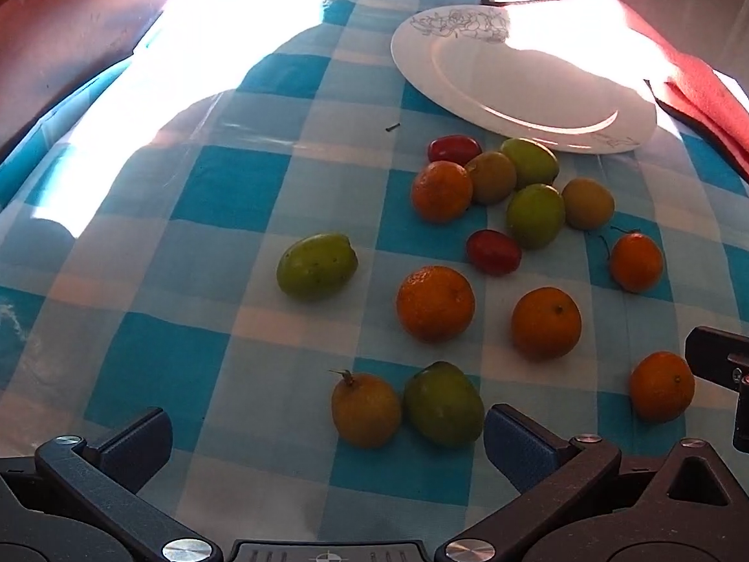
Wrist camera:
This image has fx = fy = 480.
Measuring distance in pixels from the image's bottom edge, which of the yellowish fruit at (589, 204) or the green fruit at (442, 403) is closer?
The green fruit
If this image were projected onto a see-through screen, is the white plate at (507, 72) on the right or left for viewers behind the screen?
Left
